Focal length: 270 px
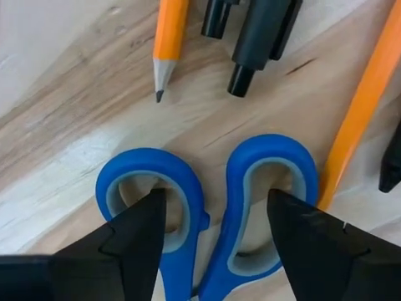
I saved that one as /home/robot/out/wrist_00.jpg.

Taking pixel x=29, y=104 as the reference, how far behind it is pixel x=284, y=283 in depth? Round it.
5 cm.
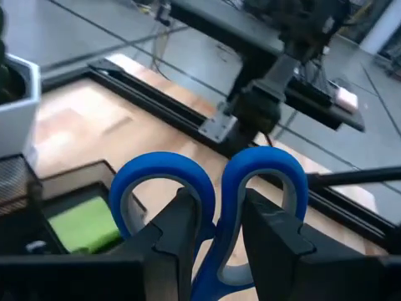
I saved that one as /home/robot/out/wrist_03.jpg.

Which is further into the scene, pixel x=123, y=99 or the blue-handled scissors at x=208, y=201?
Pixel x=123, y=99.
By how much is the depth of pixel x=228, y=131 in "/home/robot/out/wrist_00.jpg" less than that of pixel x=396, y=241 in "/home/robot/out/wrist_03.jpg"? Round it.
44 cm.
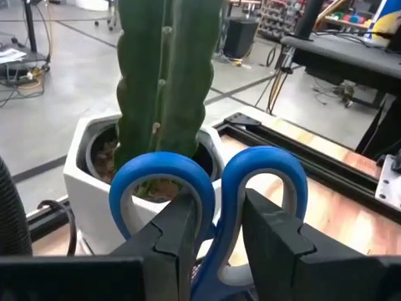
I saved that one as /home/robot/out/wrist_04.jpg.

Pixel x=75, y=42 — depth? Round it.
334 cm.
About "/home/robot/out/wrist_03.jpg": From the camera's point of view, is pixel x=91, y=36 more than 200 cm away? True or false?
True.
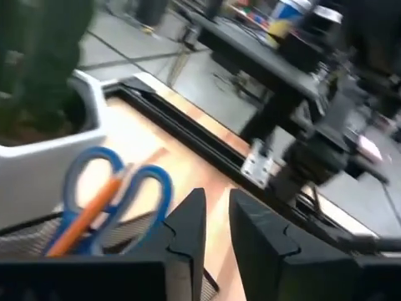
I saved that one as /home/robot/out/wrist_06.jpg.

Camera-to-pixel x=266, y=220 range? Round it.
8 cm.
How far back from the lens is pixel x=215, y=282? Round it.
29 cm.
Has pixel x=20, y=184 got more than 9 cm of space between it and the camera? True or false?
True.
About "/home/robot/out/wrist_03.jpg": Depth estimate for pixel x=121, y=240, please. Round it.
35 cm.
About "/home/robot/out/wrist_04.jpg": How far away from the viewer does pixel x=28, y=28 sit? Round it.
253 cm.
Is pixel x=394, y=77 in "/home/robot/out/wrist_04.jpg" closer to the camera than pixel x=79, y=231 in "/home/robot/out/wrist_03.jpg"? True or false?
False.
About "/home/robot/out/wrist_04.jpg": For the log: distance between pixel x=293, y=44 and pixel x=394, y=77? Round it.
28 cm.
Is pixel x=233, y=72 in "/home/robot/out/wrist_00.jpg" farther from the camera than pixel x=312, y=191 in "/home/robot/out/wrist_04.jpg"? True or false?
False.
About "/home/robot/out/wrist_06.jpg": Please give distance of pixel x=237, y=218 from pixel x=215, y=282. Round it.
24 cm.
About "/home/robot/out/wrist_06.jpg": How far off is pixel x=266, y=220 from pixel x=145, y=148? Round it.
34 cm.
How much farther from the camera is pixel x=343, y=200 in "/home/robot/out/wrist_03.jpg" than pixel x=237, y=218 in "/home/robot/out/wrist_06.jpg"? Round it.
50 cm.
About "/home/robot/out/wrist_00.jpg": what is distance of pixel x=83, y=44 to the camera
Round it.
8 cm.
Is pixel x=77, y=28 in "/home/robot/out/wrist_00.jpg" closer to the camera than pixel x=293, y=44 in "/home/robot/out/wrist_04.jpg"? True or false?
True.
